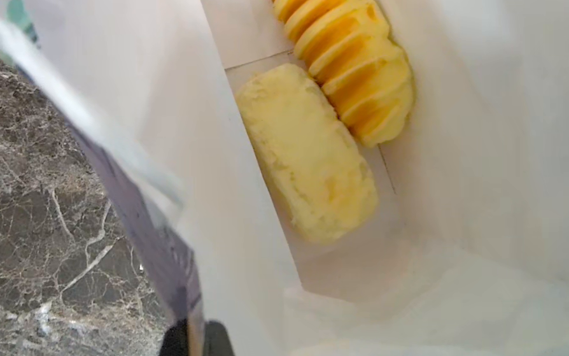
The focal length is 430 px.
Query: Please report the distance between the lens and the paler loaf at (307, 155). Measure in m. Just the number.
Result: 0.255
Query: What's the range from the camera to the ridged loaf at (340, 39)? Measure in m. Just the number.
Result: 0.259
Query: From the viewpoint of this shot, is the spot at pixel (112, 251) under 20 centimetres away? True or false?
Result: False.
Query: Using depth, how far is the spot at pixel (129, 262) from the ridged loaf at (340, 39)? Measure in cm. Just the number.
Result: 20.3
